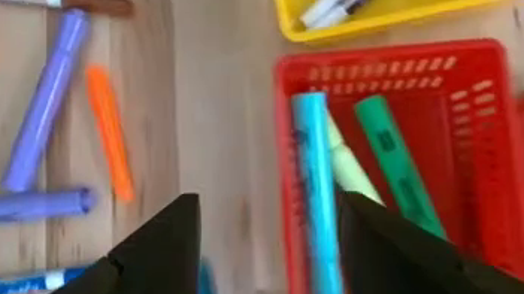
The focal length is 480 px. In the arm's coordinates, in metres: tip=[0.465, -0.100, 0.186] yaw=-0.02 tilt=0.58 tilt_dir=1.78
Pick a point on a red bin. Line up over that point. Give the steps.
Red bin: at (488, 99)
Where the gripper would land: (290, 218)
Error right in the picture ≈ 0.102 m
Error up in the picture ≈ 0.060 m
Picture right, in the arm's axes = (cos(yaw), sin(yaw)) = (cos(-0.02), sin(-0.02)) = (1.000, -0.020)
Picture up, in the arm's axes = (-sin(yaw), cos(yaw)) = (0.020, 1.000)
Move = error right × picture right + error up × picture up = 0.102 × (1.000, -0.020) + 0.060 × (0.020, 1.000) = (0.103, 0.058) m
New position = tip + move = (0.465, -0.100) + (0.103, 0.058) = (0.568, -0.042) m
Length of the move = √(0.103² + 0.058²) = 0.118 m
Lined up before the move (within 0.02 m)? 0.118 ≥ 0.02, so no
